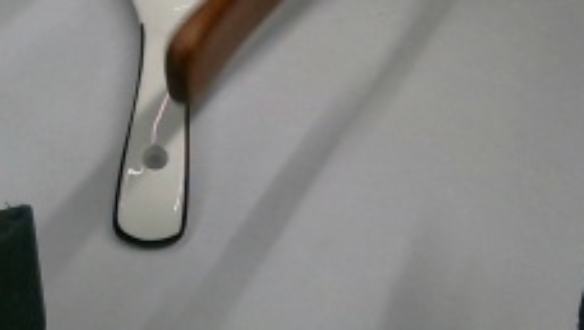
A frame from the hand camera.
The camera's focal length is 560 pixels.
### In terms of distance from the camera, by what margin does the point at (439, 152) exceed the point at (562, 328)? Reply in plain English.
Seen from the camera, the point at (439, 152) lies further off than the point at (562, 328) by about 3.0 cm.

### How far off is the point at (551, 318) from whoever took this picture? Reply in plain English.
The point at (551, 318) has a depth from the camera of 14.2 cm.

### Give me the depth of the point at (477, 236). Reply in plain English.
The point at (477, 236) lies at roughly 15.3 cm from the camera.

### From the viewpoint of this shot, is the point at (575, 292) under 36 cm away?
yes

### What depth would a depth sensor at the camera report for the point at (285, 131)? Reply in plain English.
The point at (285, 131) appears at a camera distance of 16.4 cm.

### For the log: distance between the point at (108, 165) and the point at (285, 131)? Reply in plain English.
The straight-line distance between the point at (108, 165) and the point at (285, 131) is 5.1 cm.

